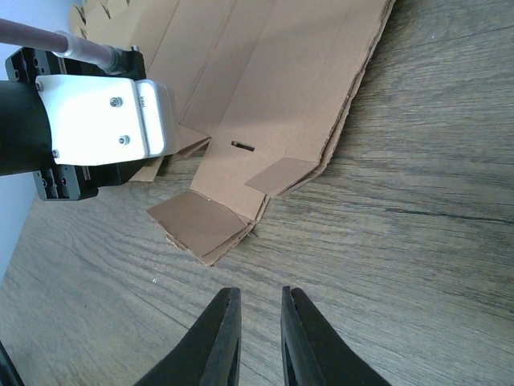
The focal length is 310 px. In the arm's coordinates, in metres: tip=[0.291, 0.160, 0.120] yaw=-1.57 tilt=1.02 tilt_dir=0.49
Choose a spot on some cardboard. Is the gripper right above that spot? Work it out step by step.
Cardboard: pixel (263, 74)
Going straight down, the gripper lands at: (378, 316)
Error right in the picture ≈ -0.067 m
Error up in the picture ≈ 0.204 m
Picture right, in the arm's axes = (cos(yaw), sin(yaw)) = (cos(-1.57), sin(-1.57)) = (0.001, -1.000)
Picture up, in the arm's axes = (-sin(yaw), cos(yaw)) = (1.000, 0.001)
Move = error right · picture right + error up · picture up = -0.067 · (0.001, -1.000) + 0.204 · (1.000, 0.001) = (0.204, 0.067) m
Target = tip + move = (0.291, 0.160) + (0.204, 0.067) = (0.495, 0.227) m
Length of the move = √(0.204² + 0.067²) = 0.215 m
Lined up (within 0.02 m)? 0.215 ≥ 0.02, so no
